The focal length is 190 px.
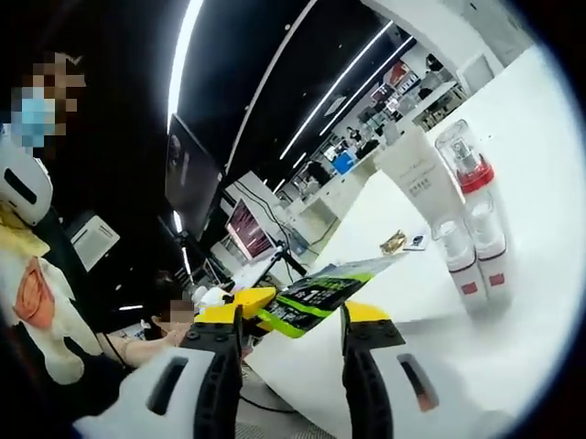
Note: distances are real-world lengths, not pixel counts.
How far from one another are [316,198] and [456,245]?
3.298 meters

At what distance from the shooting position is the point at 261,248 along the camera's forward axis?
793 mm

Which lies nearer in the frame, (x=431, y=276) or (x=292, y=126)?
(x=431, y=276)

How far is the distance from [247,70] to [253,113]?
1.178 metres

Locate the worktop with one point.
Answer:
(531,302)

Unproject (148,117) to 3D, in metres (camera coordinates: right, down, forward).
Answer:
(-1.630, -1.180, 1.539)

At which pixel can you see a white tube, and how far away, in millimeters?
(419, 178), 149 millimeters

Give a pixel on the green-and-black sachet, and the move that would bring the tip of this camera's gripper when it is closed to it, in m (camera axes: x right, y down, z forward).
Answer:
(320,291), offset (0.013, 0.001, 0.018)

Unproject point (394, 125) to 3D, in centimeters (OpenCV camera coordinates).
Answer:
(111.7, -102.1, 169.5)

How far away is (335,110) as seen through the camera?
515.4 centimetres

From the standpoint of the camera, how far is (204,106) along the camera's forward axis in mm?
2219

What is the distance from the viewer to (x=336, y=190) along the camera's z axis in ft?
9.596

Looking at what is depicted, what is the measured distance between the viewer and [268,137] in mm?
4510

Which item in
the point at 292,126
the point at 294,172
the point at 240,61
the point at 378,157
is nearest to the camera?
the point at 378,157

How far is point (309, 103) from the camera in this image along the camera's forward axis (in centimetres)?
423.6

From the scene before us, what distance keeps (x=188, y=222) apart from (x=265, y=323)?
983mm

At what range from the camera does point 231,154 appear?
152.55 inches

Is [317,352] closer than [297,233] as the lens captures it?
Yes

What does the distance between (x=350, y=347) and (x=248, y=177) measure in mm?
5425

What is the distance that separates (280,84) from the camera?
2952 millimetres
